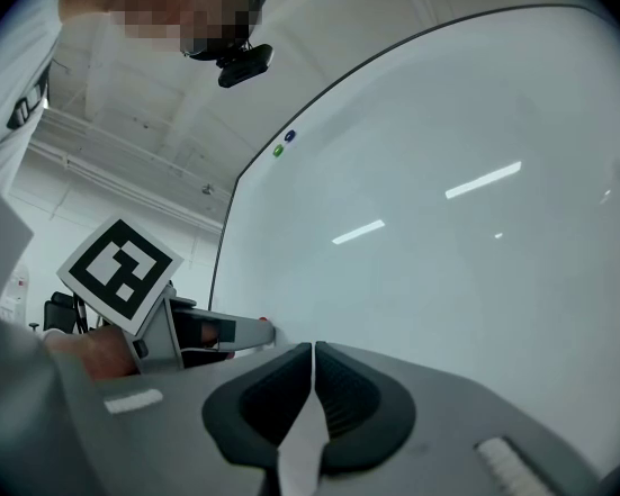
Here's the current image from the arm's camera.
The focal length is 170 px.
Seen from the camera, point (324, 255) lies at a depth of 6.5 inches.
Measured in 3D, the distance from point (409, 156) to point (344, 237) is 3.7 inches.
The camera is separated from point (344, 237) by 6.1 inches.
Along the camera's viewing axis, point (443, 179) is 4.1 inches out.
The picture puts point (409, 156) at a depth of 5.1 inches.
